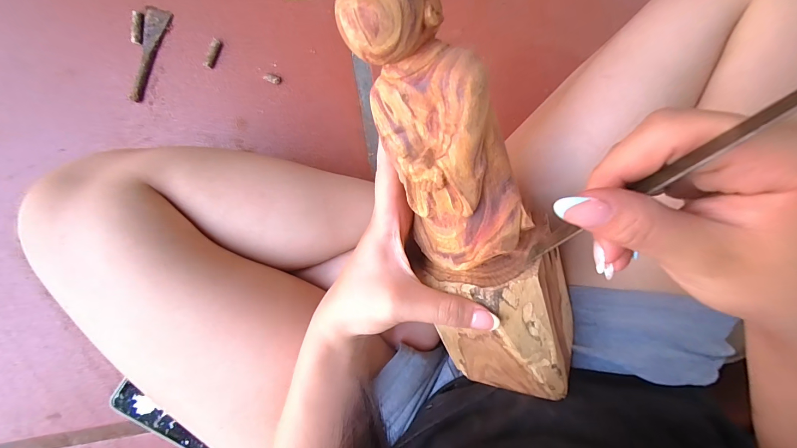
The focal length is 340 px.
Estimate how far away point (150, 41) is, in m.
0.362
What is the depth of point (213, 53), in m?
0.361
